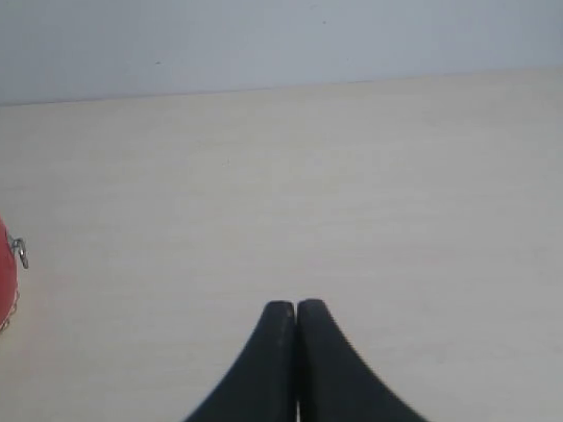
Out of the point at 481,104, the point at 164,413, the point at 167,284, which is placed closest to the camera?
the point at 164,413

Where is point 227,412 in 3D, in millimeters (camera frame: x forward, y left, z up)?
(75, 8, -29)

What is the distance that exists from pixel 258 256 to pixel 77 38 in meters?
0.387

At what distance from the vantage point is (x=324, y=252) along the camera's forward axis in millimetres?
397

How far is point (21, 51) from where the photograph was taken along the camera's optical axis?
613 millimetres

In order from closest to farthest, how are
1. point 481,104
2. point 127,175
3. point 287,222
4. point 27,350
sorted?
point 27,350 < point 287,222 < point 127,175 < point 481,104

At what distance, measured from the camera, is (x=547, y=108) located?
0.570m

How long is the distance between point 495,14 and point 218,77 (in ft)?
1.122

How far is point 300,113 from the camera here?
0.590m

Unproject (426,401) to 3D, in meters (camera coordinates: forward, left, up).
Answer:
(0.295, -0.082, -0.108)

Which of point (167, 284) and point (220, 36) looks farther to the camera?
point (220, 36)

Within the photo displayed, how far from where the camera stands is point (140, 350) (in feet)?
1.091

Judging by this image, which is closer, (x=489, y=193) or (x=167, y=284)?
(x=167, y=284)

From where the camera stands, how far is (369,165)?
49.5cm

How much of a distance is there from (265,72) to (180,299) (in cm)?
36.5

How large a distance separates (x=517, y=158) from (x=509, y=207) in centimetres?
8.3

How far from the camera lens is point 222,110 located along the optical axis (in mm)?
602

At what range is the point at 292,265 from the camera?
38.9cm

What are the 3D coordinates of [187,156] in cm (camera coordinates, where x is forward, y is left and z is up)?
(52.4, 9.6, 5.5)

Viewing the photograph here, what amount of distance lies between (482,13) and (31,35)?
0.529 metres

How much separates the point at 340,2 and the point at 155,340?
43.8cm

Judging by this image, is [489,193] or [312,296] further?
[489,193]

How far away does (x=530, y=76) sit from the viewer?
641 mm
